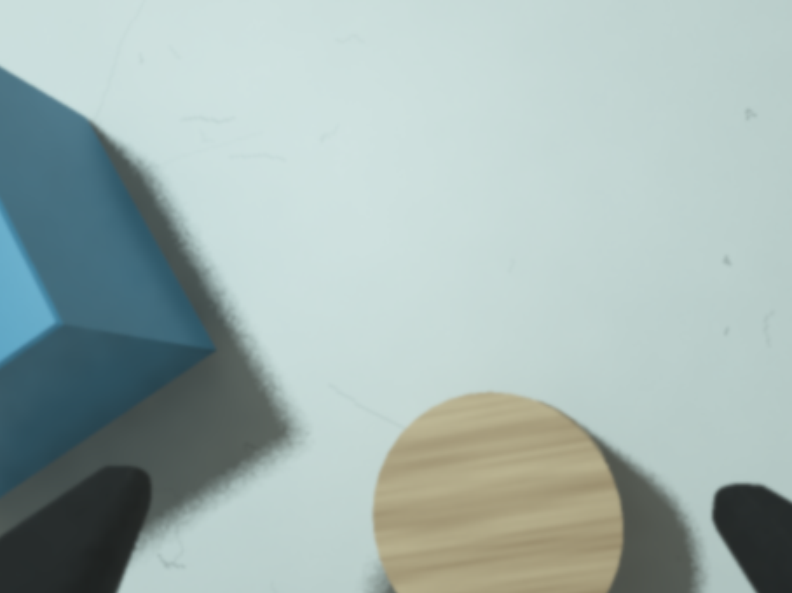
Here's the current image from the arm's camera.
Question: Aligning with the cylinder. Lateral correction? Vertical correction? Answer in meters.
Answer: 0.01m right, 0.01m down

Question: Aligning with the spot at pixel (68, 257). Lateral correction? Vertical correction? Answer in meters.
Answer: 0.05m left, 0.02m up

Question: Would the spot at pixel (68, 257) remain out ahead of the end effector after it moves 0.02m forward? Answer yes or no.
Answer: Yes

